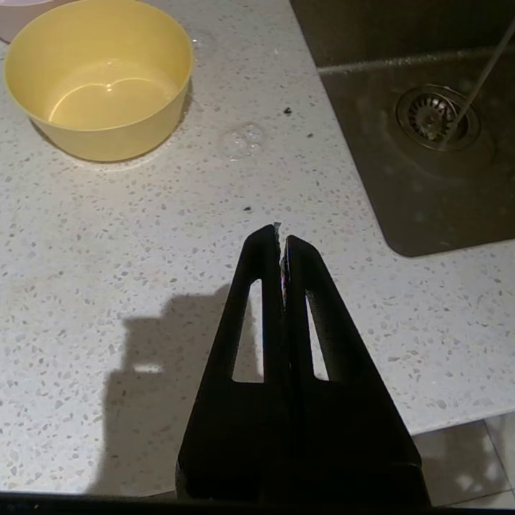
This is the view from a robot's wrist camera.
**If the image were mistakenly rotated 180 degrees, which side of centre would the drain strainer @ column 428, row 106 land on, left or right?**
left

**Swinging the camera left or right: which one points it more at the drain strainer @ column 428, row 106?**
right

